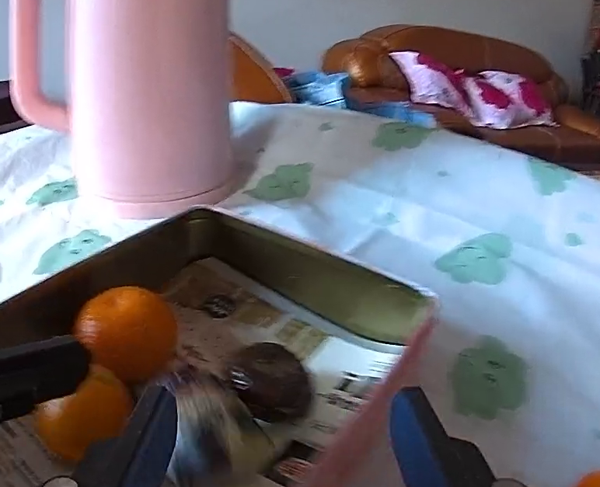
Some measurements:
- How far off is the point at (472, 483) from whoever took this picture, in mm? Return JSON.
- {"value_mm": 77}
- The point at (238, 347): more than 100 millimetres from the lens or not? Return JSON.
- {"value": true}
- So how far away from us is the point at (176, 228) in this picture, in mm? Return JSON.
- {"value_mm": 264}
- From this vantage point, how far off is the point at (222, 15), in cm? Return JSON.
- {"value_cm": 33.0}
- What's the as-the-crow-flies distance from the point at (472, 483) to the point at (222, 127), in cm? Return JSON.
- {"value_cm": 33.8}
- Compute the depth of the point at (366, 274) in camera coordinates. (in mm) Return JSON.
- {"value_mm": 231}
